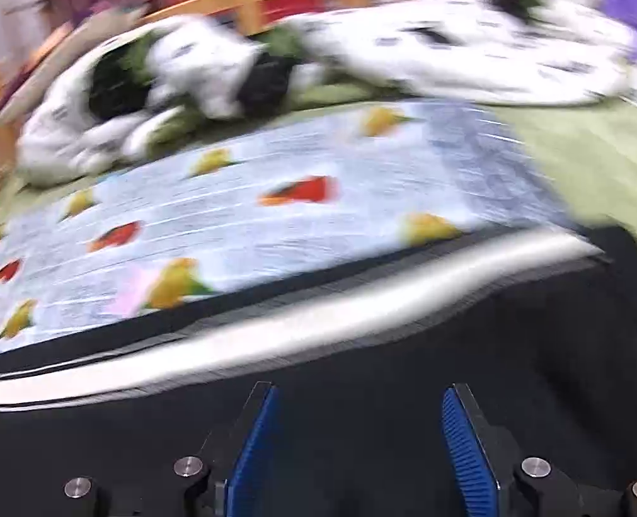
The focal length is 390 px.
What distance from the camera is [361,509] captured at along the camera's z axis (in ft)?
0.55

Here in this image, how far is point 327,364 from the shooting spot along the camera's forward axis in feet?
0.76

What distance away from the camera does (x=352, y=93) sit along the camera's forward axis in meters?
0.64

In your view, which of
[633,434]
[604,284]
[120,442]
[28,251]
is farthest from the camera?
[28,251]

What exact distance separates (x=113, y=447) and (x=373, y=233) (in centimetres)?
28.4

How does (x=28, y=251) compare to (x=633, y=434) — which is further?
(x=28, y=251)

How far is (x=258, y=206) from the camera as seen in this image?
429mm

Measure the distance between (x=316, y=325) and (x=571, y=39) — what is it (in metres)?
0.85

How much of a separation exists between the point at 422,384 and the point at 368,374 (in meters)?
0.03

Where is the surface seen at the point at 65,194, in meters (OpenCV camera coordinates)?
(-0.490, -0.132, 0.629)

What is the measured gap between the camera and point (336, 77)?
65.9 centimetres

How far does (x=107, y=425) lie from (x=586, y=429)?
12.23 inches

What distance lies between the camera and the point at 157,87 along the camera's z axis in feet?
1.90

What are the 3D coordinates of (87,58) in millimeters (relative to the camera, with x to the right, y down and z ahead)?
(-462, -400, 592)

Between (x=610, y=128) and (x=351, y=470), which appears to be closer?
(x=351, y=470)

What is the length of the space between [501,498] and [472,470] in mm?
16

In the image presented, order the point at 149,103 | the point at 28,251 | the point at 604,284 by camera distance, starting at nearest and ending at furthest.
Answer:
1. the point at 604,284
2. the point at 28,251
3. the point at 149,103

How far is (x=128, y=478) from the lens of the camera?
8.15 inches

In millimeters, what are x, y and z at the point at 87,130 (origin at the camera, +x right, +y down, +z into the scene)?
(-458, -258, 637)

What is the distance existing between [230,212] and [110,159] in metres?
0.38

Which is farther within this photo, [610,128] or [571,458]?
[610,128]

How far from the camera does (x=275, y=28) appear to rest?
60.8cm

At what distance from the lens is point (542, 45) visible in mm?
645
